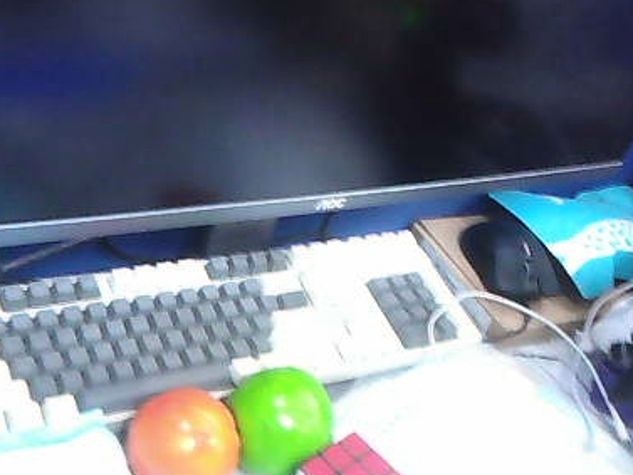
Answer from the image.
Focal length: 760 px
Could you estimate how far the spot at pixel (373, 329) is from the camera?

Somewhere near 26.0 in.

Say the depth of the spot at pixel (32, 333).

The camera is 21.2 in from the spot at pixel (32, 333).

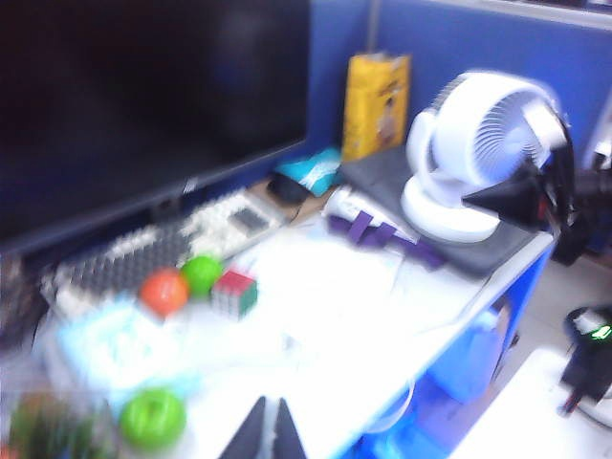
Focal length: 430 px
Could you estimate how far the spot at pixel (515, 160) is from the camera?

Somewhere near 30.7 in.

Say the depth of the spot at pixel (378, 374).

The camera is 26.6 in from the spot at pixel (378, 374).

